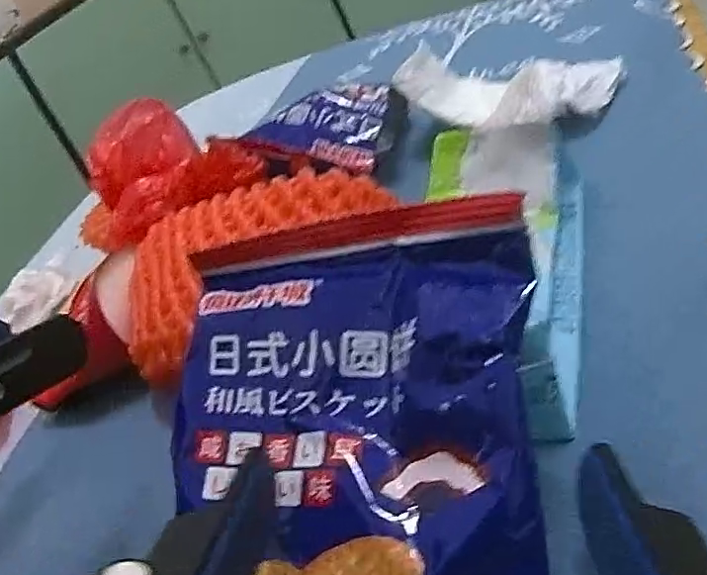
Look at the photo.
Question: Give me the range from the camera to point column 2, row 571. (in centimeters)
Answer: 20.4 cm.

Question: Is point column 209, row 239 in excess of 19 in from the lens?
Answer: No.

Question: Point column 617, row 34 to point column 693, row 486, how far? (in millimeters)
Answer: 300 mm.

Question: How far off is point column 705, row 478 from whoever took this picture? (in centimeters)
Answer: 11.6 cm.

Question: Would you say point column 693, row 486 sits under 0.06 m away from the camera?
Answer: No.

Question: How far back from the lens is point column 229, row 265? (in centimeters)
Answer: 16.4 cm.

